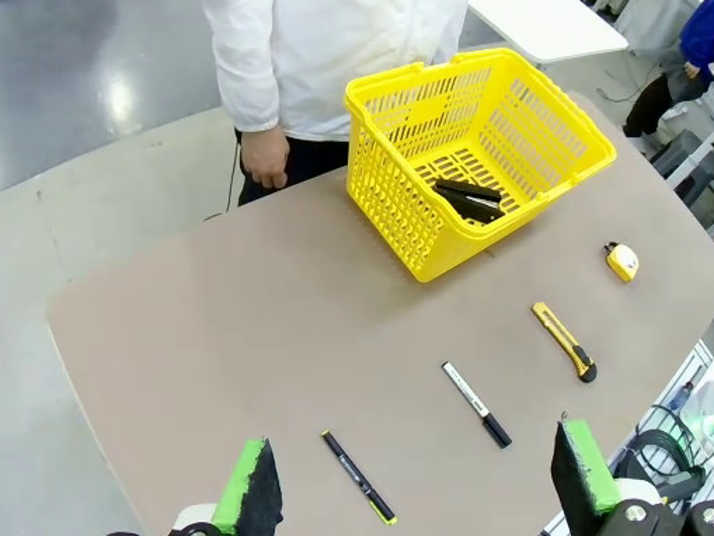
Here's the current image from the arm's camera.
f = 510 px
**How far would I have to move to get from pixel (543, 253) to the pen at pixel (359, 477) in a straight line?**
47.4 cm

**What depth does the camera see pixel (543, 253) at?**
79.9 cm

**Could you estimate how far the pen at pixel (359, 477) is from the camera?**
55.2 cm

